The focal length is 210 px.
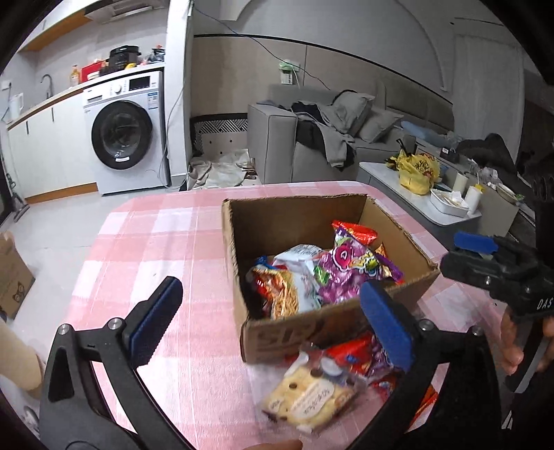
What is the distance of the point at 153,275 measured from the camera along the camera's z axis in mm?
291

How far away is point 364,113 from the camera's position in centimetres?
185.4

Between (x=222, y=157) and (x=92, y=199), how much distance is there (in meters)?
1.413

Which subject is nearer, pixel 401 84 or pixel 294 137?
pixel 294 137

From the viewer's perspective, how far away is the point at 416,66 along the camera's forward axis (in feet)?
7.202

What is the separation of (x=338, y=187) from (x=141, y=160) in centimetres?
149.0

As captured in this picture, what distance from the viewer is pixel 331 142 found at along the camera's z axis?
1539 millimetres

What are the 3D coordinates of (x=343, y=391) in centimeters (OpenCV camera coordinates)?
(6.2, 15.8, 13.4)

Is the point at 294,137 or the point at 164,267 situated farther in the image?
the point at 294,137

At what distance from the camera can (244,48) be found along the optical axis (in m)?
1.721

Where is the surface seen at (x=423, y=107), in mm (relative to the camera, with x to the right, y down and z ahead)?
(2474, -1766, 2594)

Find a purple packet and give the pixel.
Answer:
(350, 273)

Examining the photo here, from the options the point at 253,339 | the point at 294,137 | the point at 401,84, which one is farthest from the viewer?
the point at 401,84

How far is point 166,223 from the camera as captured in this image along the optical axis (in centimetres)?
40.6

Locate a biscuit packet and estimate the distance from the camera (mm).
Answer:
(312,395), 140 mm

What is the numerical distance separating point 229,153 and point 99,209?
1464 mm

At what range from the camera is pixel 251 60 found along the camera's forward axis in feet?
5.943

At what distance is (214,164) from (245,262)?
1802 millimetres

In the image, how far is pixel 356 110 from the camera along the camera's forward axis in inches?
71.83
